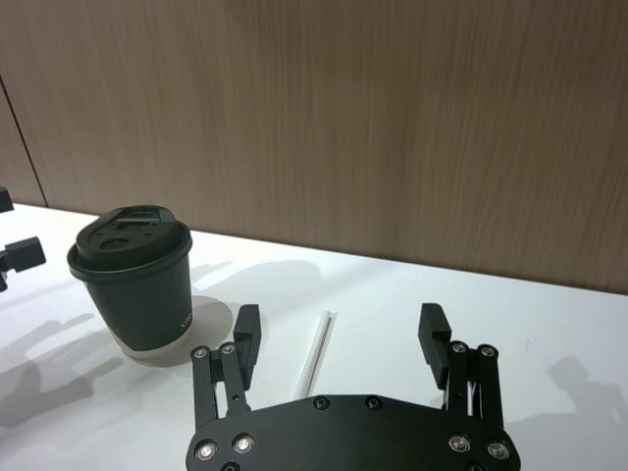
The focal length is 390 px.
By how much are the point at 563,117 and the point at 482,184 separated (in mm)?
83

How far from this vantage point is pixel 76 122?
1.639 feet

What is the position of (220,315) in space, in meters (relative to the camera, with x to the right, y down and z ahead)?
(-0.089, 0.077, 0.375)

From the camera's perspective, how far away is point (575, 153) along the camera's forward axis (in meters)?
0.32

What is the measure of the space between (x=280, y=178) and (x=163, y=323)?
0.20 metres

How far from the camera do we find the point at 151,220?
0.997 ft

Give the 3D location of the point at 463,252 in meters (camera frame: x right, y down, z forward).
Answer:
(0.161, 0.018, 0.408)

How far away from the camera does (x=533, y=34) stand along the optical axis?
27.9 cm

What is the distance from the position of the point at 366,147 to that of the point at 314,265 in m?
0.14

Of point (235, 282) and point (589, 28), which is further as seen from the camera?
point (235, 282)

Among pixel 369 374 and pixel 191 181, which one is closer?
pixel 369 374

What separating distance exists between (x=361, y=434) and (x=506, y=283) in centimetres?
34.0

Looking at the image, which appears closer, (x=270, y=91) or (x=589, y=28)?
(x=589, y=28)

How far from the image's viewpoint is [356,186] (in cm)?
40.7

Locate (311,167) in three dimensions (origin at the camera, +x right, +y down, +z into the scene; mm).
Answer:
(0, -73, 412)

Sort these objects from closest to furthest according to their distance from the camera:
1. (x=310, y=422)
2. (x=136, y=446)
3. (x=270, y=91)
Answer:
1. (x=310, y=422)
2. (x=136, y=446)
3. (x=270, y=91)

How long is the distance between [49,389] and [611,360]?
0.45 meters

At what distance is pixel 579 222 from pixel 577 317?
8.7 centimetres

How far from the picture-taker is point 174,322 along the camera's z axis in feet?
1.06

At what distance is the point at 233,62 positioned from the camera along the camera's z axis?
1.261 ft

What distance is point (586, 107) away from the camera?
29.4cm

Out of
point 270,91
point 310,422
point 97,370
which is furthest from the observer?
point 270,91

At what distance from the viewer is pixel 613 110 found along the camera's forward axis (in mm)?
289
